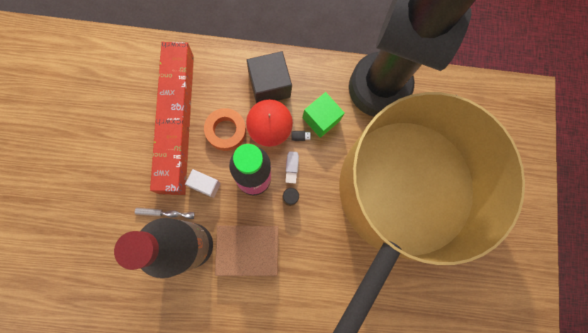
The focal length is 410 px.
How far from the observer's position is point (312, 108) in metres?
0.55

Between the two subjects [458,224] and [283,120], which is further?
[458,224]

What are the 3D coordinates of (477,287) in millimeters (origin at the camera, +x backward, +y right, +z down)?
(-558, 251, 166)

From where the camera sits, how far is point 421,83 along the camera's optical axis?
0.61 m

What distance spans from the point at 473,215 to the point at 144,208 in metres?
0.45

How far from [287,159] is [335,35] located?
0.81 metres

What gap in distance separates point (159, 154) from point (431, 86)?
40.0cm

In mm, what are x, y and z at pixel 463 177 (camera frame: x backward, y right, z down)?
(-580, 242, 16)

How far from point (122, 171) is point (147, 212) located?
70 mm

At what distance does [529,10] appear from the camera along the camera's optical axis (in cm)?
142.2

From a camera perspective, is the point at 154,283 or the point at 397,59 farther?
the point at 154,283

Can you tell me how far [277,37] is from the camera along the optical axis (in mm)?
1307

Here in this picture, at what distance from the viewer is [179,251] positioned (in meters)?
0.39

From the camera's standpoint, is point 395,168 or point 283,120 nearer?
point 283,120

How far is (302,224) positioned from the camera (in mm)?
560

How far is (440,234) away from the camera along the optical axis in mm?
564

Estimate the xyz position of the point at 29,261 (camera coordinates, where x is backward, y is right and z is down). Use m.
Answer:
(-0.533, -0.345, 0.124)

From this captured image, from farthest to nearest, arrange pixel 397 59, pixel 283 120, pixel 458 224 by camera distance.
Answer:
pixel 458 224 > pixel 283 120 > pixel 397 59

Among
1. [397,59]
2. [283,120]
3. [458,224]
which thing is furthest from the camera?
[458,224]

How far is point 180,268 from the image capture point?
0.40 meters

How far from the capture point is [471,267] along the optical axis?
563 mm

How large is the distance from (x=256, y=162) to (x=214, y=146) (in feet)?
0.52

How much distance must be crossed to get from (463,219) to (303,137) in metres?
0.25
